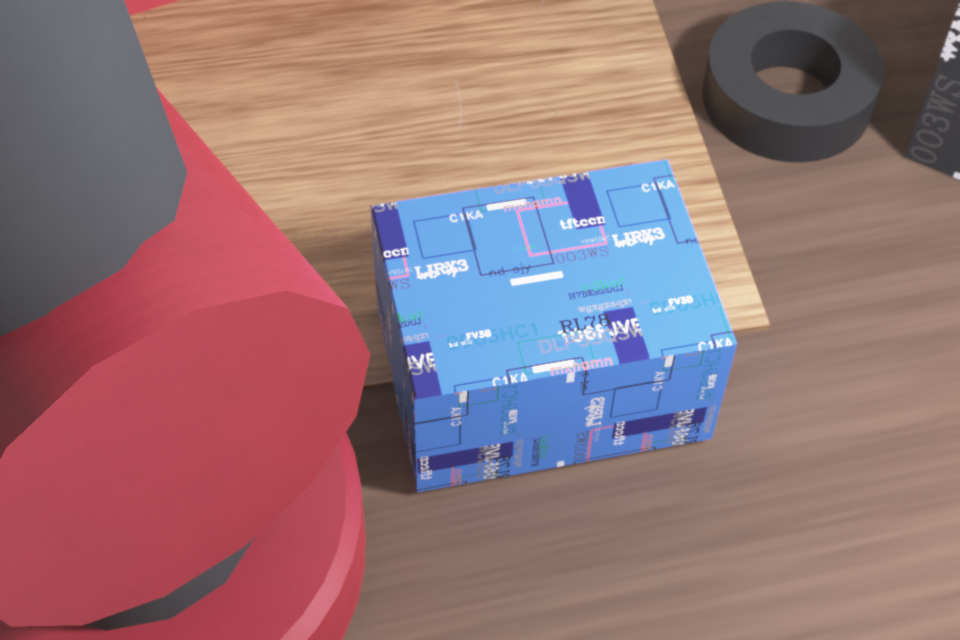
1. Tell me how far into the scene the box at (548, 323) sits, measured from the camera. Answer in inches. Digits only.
17.4
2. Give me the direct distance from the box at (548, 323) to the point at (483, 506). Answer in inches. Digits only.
2.5
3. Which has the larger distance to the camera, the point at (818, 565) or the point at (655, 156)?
point at (655, 156)
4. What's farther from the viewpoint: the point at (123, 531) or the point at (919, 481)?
point at (919, 481)
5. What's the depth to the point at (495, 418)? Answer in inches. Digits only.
17.5
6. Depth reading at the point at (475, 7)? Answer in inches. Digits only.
23.3
